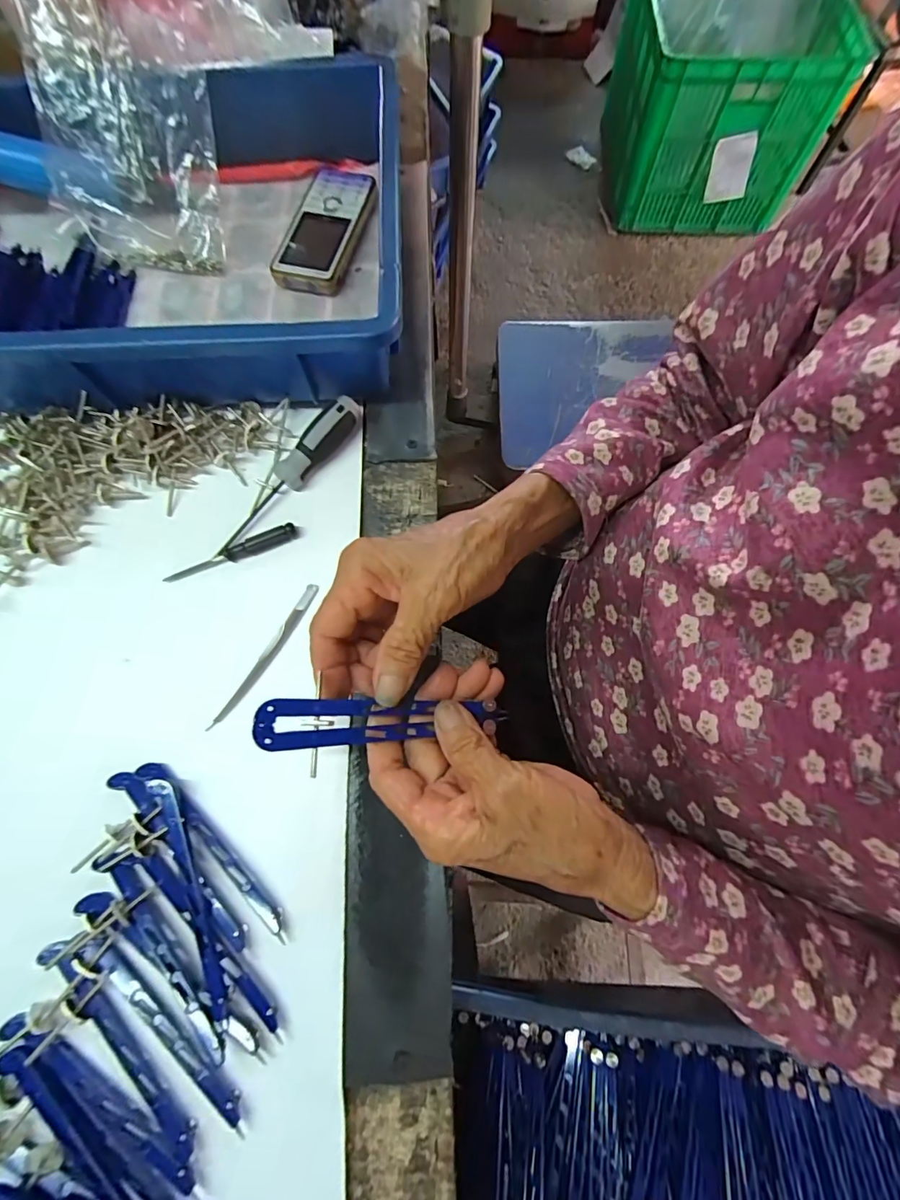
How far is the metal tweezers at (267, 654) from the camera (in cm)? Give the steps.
Edges: (315, 584), (212, 729)
Actual size parallel to the image plane ≈ 11.4 cm
Size in the image = √((315 - 212)² + (729 - 584)²) = 178 px
Focal length ≈ 470 px
Depth = focal length × actual size / size in the image = 470 × 11.4 / 178 = 30.1 cm
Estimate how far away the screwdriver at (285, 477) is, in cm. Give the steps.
Edges: (358, 404), (216, 556)
Actual size parallel to the image plane ≈ 14.7 cm
Size in the image = √((358 - 216)² + (556 - 404)²) = 208 px
Depth = focal length × actual size / size in the image = 470 × 14.7 / 208 = 33.2 cm
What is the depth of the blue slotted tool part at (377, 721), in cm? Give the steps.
Edges: (253, 721), (498, 721)
Actual size parallel to the image plane ≈ 11.9 cm
Size in the image = 498 - 253 = 245 px
Depth = focal length × actual size / size in the image = 470 × 11.9 / 245 = 22.8 cm
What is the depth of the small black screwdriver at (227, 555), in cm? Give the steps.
Edges: (164, 578), (298, 529)
Actual size parallel to the image plane ≈ 9.7 cm
Size in the image = √((298 - 164)² + (578 - 529)²) = 143 px
Depth = focal length × actual size / size in the image = 470 × 9.7 / 143 = 31.9 cm
